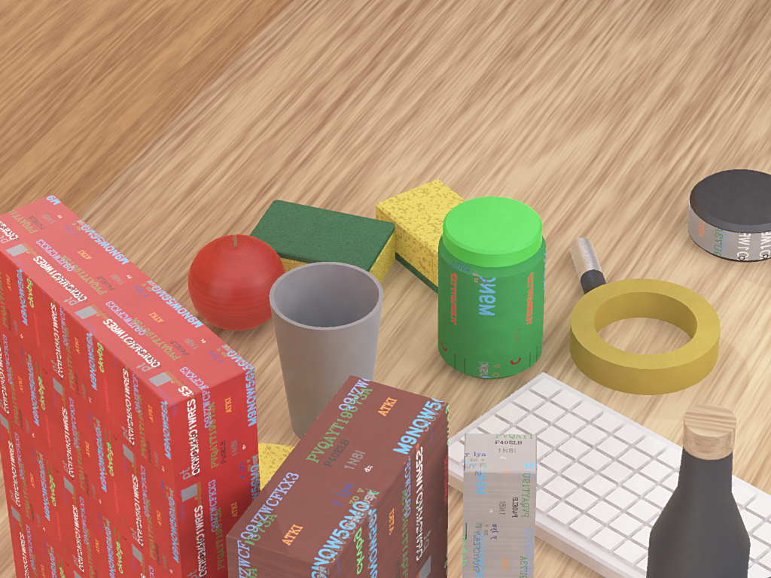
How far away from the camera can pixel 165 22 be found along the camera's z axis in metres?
2.096

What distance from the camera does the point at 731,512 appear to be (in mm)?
1497

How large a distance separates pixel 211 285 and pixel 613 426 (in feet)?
1.030

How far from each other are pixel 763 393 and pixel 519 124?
1.293 ft

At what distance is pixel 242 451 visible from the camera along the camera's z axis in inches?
56.91

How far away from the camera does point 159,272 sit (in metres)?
1.981

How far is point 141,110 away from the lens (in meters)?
2.097

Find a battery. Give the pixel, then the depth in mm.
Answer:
(586, 264), 1954 mm

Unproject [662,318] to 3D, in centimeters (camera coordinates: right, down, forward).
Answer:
(20.7, 2.2, 192.5)

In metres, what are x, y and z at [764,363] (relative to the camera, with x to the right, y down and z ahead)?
(0.278, 0.055, 1.883)

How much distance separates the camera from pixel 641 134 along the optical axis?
2131mm

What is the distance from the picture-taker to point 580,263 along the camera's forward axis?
195.9cm

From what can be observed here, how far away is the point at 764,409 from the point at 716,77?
448 mm

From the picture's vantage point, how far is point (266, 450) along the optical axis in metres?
1.749

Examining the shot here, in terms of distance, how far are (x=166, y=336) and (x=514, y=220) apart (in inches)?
17.75

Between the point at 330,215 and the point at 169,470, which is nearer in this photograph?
the point at 169,470

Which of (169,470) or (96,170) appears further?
(96,170)

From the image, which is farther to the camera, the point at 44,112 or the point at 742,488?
the point at 44,112
